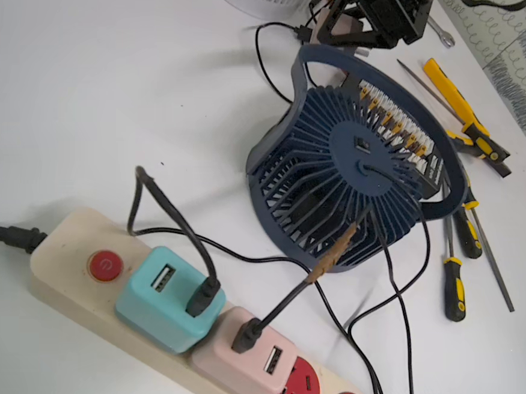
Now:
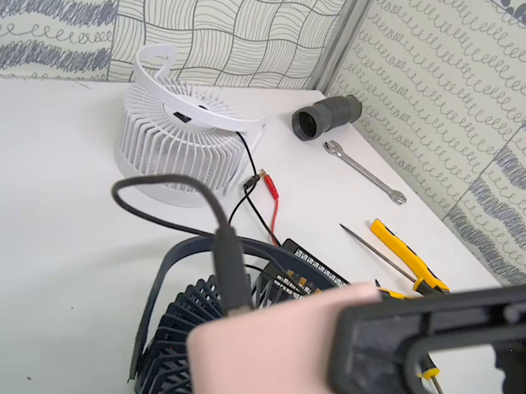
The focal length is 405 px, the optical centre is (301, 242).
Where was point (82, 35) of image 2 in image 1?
out of view
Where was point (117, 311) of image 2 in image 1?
[220, 115]
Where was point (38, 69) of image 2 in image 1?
out of view
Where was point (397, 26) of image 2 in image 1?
out of view
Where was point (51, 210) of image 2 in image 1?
[140, 2]
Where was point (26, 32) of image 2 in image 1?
out of view
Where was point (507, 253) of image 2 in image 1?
out of view
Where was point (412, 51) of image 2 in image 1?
out of view
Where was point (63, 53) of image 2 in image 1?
out of view
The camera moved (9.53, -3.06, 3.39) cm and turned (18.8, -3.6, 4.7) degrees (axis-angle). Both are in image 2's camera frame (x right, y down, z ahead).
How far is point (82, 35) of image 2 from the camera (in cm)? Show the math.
Match in image 1: out of view, so can't triangulate
Depth ≈ 47.5 cm
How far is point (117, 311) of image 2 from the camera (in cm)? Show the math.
Match in image 1: (220, 115)
Lens distortion: small, but non-square pixels can throw off triangulation
Depth ≈ 31.7 cm
